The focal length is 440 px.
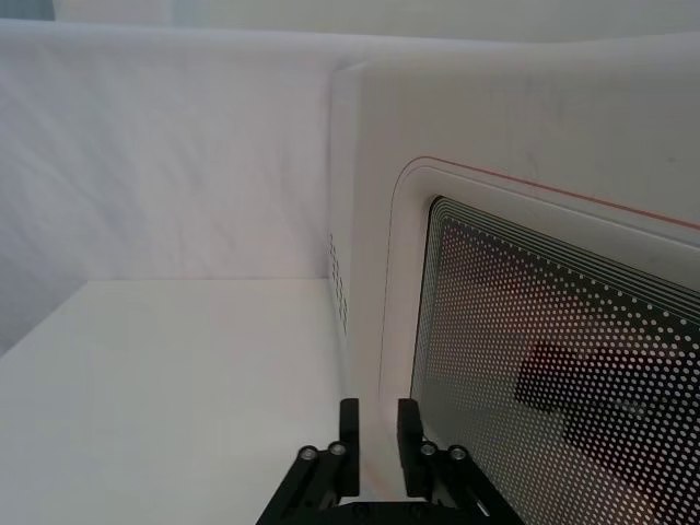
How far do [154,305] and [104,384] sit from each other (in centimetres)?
13.4

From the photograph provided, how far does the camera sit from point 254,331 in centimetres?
45.6

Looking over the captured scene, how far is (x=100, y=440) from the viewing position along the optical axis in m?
0.31

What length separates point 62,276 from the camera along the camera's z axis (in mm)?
537

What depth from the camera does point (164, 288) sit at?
0.53 meters

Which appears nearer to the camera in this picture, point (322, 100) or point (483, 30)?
point (322, 100)

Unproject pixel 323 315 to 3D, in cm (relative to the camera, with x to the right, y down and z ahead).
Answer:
(-3.5, 6.1, 49.6)

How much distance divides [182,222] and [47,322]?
17.6 centimetres

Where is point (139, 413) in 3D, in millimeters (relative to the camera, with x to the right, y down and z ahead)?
(-169, 120, 340)

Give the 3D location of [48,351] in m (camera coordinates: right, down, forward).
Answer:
(-0.285, 0.084, 0.401)

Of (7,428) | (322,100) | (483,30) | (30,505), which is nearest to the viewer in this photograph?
(30,505)

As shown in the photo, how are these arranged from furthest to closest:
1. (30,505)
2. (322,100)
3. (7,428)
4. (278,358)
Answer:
(322,100)
(278,358)
(7,428)
(30,505)

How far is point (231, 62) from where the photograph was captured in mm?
464

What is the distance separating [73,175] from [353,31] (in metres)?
0.38

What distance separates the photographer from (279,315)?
0.49 metres

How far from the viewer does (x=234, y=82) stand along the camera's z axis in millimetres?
472

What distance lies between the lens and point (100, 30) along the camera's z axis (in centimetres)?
44.0

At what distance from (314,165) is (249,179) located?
0.08 metres

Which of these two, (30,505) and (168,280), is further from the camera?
(168,280)

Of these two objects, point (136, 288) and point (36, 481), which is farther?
point (136, 288)

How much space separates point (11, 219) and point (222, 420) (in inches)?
14.99

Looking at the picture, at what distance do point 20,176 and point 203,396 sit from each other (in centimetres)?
34.9

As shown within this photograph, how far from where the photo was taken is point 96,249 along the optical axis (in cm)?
53.0
